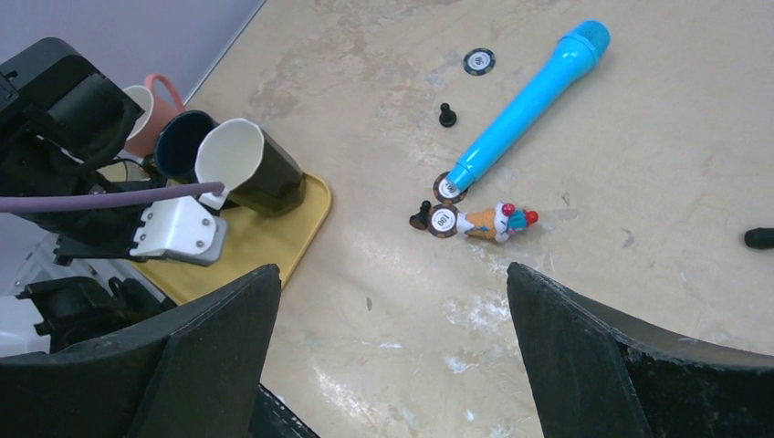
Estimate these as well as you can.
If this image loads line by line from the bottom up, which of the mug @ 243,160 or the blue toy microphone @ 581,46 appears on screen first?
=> the mug
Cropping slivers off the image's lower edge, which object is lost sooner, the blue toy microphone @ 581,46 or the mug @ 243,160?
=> the mug
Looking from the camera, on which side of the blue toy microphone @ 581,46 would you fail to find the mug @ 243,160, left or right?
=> right
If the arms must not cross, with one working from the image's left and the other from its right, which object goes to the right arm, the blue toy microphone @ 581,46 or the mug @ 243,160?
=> the blue toy microphone
